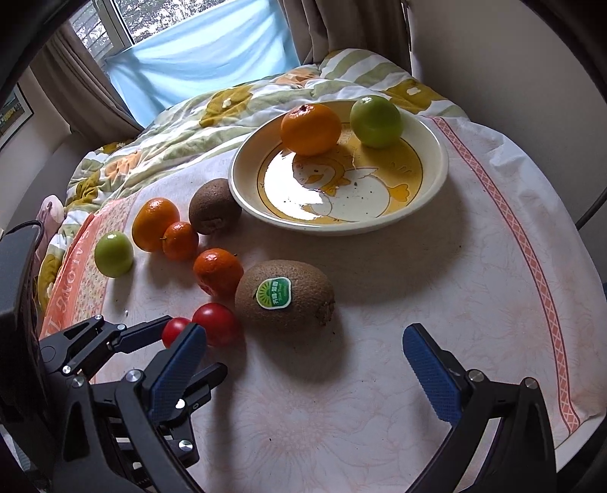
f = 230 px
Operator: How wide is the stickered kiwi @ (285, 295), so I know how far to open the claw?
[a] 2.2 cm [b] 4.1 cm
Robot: b
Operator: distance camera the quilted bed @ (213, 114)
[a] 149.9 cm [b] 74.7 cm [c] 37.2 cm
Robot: b
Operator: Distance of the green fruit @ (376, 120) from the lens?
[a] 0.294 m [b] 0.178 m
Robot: b
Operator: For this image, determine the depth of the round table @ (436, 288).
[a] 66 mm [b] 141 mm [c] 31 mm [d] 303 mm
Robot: b
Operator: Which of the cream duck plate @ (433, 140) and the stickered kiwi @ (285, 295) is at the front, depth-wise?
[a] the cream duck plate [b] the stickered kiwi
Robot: b
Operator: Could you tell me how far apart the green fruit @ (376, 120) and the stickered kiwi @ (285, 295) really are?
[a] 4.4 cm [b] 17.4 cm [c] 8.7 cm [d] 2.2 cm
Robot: b
